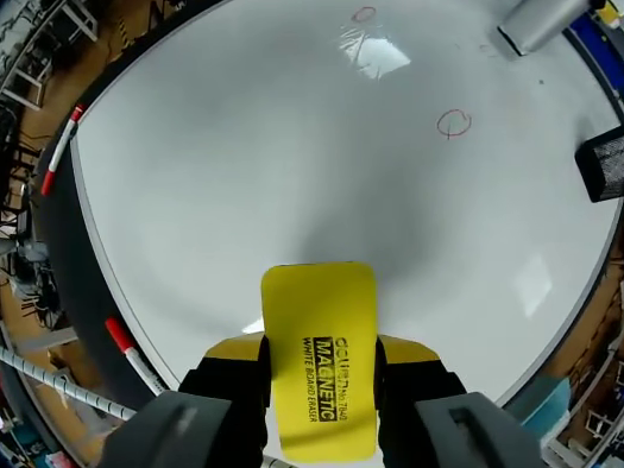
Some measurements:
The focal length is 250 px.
which of pixel [426, 353] and pixel [152, 99] does the camera see from farther away pixel [152, 99]
Kindly provide the distance between pixel [181, 140] and pixel [370, 375]. A rough figure will do. 23 centimetres
How far apart, point to point, are pixel [466, 117] and pixel [112, 208]? A rough figure will do. 36 centimetres
Estimate the true distance between pixel [426, 353] and pixel [320, 170]. A rough figure will do. 14 centimetres
What distance is pixel [112, 208] from the camera at? A rough figure will do. 19 centimetres
